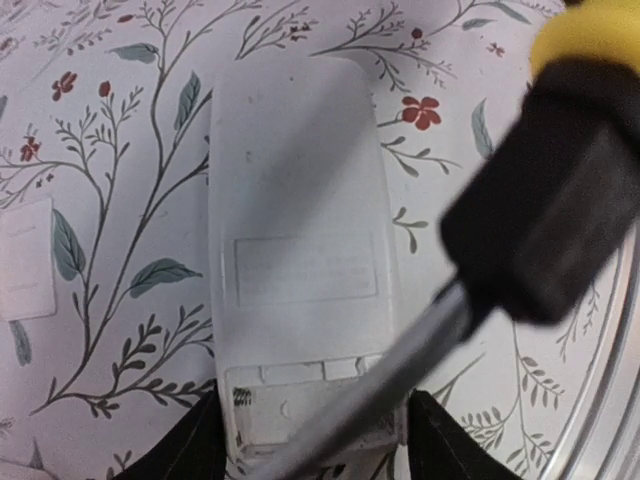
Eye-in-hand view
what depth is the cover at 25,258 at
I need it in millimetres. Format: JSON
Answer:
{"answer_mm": 104}
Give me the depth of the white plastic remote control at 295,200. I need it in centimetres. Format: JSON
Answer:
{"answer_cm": 9.5}
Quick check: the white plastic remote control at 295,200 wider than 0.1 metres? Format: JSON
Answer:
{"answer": false}
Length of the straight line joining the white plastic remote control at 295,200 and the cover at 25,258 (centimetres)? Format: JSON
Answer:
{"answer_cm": 11.5}
